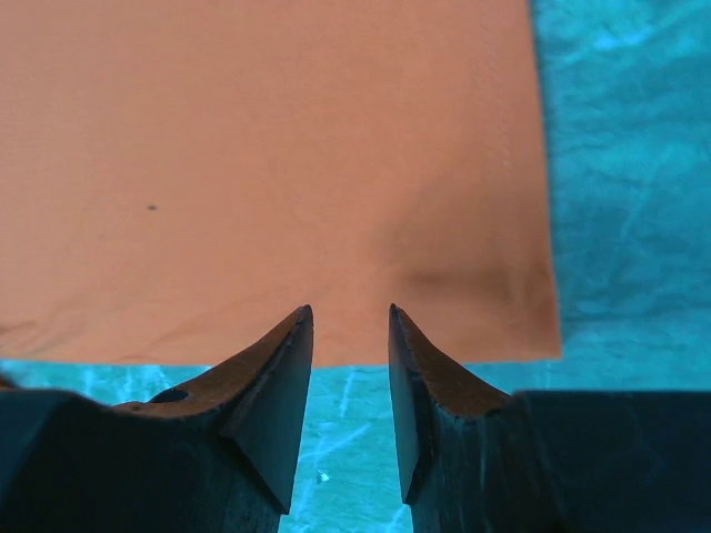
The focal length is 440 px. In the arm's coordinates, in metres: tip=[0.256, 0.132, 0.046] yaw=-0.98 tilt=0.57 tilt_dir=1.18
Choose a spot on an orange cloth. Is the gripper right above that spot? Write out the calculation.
Orange cloth: at (220, 166)
Where the gripper would land: (381, 276)
Gap right in the image ≈ -0.071 m
Gap up in the image ≈ 0.042 m
Image right, in the arm's axes = (cos(yaw), sin(yaw)) = (cos(-0.98), sin(-0.98)) = (0.557, -0.830)
Image up, in the arm's axes = (-sin(yaw), cos(yaw)) = (0.830, 0.557)
Move = gap right × image right + gap up × image up = -0.071 × (0.557, -0.830) + 0.042 × (0.830, 0.557) = (-0.005, 0.082) m
Goal = tip + move = (0.256, 0.132) + (-0.005, 0.082) = (0.251, 0.214) m
Distance to move = √((-0.005)² + 0.082²) = 0.082 m
Lined up (within 0.02 m)? 0.082 ≥ 0.02, so no
